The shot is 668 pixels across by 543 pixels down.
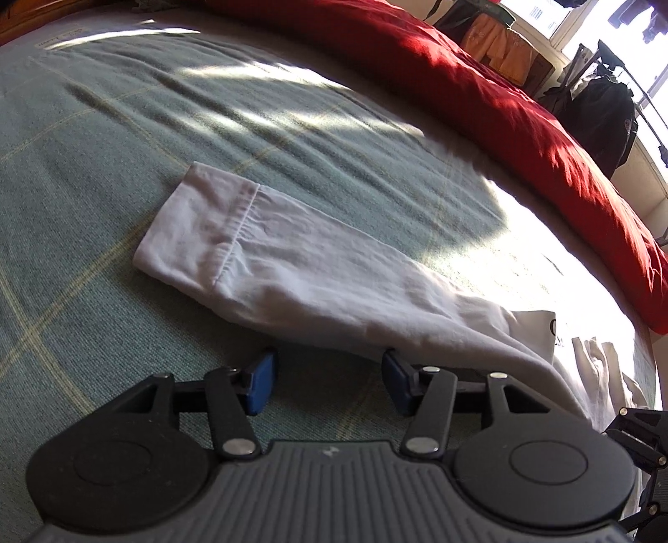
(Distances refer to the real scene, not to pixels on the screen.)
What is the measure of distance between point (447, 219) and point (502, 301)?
98 millimetres

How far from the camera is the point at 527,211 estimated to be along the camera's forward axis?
0.429m

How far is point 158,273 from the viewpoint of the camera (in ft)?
0.451

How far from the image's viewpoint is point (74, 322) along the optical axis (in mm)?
111

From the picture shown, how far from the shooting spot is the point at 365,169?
0.923 ft

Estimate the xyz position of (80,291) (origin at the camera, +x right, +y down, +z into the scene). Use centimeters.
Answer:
(-12.6, 0.5, 12.0)

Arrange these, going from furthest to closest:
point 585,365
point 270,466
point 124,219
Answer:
point 585,365
point 124,219
point 270,466

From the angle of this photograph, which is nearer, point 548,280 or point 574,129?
point 548,280

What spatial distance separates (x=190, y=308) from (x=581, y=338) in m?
0.405

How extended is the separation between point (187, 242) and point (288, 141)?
0.149 m

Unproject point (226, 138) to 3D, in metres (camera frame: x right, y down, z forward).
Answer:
(-0.087, -0.119, 0.228)

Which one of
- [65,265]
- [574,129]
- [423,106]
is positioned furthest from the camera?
[574,129]

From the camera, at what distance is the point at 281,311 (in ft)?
0.484

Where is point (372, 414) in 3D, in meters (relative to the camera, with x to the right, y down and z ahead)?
(0.021, 0.069, 0.151)

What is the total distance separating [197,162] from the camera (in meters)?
0.182

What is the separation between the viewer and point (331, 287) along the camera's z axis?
0.178 m

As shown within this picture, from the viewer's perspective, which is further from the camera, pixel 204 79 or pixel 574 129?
pixel 574 129

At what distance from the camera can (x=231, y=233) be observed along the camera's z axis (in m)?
0.167

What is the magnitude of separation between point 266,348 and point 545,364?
0.561ft

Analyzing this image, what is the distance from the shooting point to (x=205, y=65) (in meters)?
0.294

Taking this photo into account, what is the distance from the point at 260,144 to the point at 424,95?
1.218 ft

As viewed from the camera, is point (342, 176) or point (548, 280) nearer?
point (342, 176)

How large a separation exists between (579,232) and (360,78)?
0.534m
